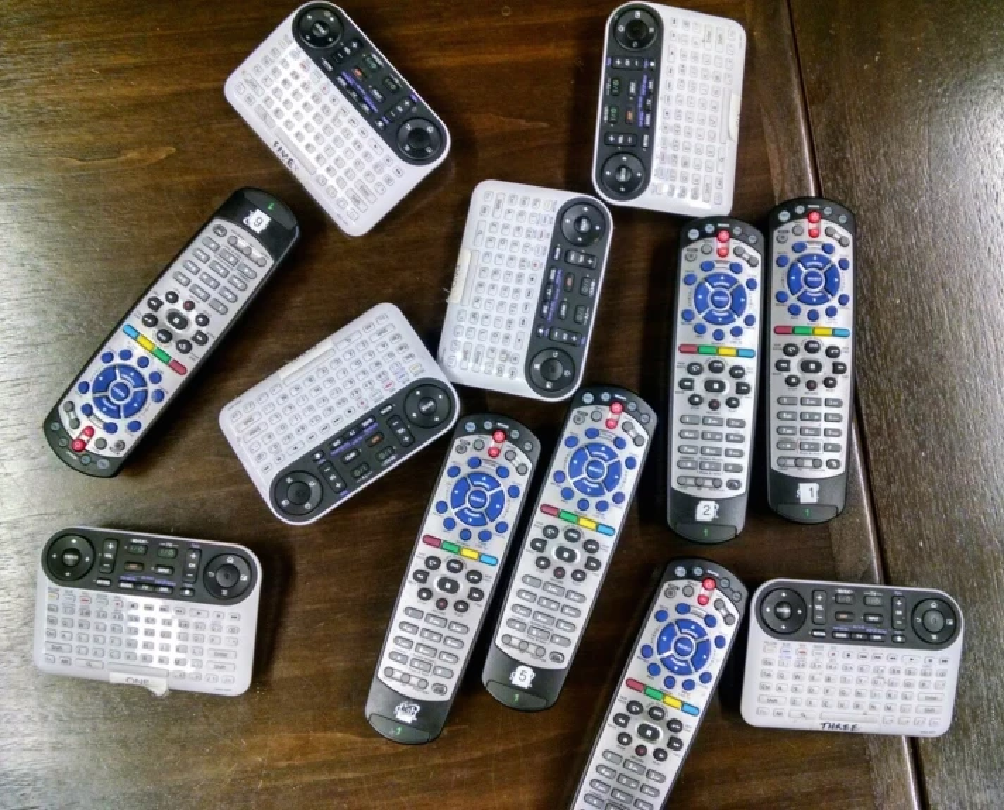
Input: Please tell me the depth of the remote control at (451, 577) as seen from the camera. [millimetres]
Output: Its depth is about 851 mm.
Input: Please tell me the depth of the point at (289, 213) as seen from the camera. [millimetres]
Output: Its depth is about 864 mm.
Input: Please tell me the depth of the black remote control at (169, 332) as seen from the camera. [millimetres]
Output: Its depth is about 860 mm.
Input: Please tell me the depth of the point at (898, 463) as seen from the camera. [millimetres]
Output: Its depth is about 880 mm.
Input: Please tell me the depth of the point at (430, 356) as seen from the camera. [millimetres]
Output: Its depth is about 859 mm.
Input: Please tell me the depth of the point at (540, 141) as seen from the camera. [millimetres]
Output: Its depth is about 884 mm.
